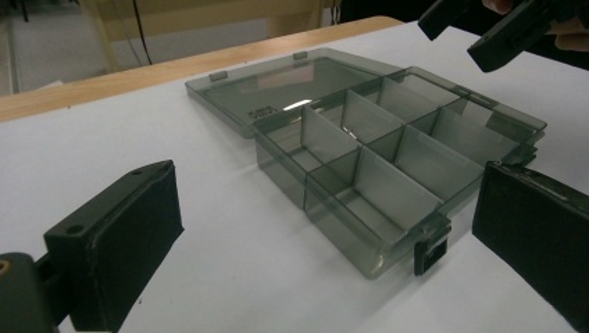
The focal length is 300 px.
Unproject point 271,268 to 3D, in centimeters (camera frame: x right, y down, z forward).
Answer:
(-1.4, 6.1, 18.2)

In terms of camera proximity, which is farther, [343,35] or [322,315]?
[343,35]

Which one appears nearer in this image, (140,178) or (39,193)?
(140,178)

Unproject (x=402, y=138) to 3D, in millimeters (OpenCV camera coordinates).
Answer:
(84, -22, 233)

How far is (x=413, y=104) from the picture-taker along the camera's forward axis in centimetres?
27.2

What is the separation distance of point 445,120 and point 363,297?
0.542 feet

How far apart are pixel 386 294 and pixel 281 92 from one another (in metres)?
0.231

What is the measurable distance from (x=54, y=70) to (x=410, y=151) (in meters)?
2.255

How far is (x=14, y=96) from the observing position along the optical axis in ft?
1.127

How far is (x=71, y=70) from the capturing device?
70.90 inches

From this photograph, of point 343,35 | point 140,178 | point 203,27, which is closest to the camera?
point 140,178

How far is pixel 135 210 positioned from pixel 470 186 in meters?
0.182

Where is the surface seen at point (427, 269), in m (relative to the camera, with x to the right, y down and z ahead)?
(0.078, 0.061, 0.176)

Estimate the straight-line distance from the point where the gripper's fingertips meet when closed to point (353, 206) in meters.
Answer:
0.115

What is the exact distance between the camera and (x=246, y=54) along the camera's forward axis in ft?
1.517

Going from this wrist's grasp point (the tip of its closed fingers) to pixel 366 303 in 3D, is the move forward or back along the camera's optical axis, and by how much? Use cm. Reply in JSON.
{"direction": "forward", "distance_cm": 5.7}

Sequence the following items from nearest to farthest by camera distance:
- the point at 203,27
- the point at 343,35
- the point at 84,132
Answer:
1. the point at 84,132
2. the point at 343,35
3. the point at 203,27

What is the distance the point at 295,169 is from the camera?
191mm

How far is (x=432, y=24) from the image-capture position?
270mm

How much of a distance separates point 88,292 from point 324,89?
31.4 cm

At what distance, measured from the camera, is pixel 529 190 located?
75 mm

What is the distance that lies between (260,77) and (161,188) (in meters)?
0.292

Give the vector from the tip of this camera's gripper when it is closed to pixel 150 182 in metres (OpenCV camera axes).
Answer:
(-0.047, 0.002, -0.035)

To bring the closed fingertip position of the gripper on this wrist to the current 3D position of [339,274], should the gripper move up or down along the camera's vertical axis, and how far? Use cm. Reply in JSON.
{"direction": "down", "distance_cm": 6.3}

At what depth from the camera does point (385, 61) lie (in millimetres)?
416

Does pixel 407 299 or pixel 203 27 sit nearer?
pixel 407 299

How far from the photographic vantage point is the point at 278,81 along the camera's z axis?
350 millimetres
